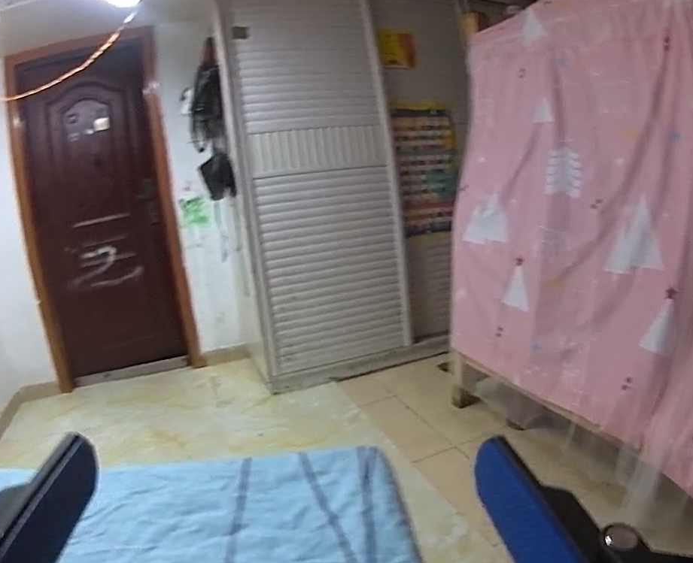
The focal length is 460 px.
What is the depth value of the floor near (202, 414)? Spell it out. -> seven feet
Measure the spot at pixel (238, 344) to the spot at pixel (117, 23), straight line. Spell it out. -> seven feet
